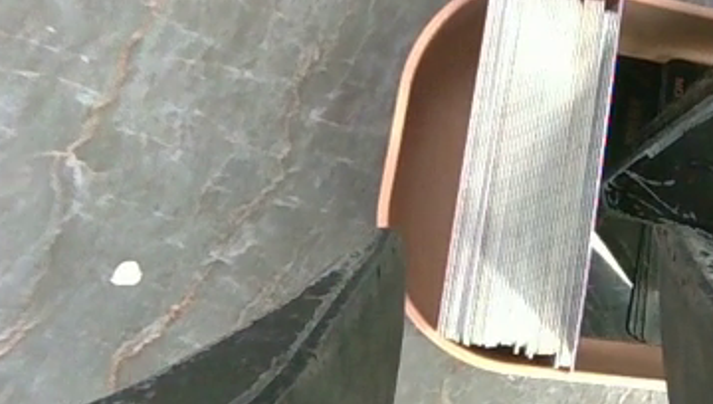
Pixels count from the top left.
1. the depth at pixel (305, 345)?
0.096m or so.
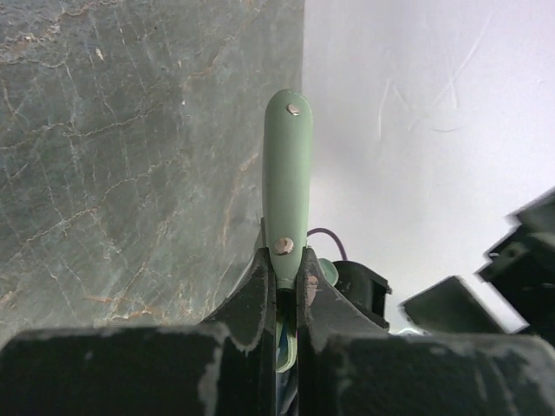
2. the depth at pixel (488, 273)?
0.257m or so.
